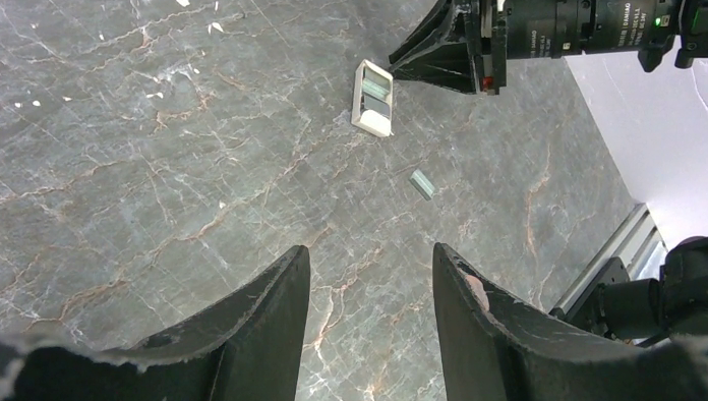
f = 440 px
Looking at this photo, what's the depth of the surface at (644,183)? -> 69.2 cm.
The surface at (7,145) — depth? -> 21.4 cm.
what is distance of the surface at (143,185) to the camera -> 24.5 cm.
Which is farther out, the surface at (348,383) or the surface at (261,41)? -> The surface at (261,41).
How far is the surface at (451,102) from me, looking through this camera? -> 44.8 cm.
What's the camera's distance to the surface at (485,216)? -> 42.4 cm.
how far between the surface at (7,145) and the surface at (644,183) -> 79.8 cm.
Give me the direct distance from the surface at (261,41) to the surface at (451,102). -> 20.9 cm.
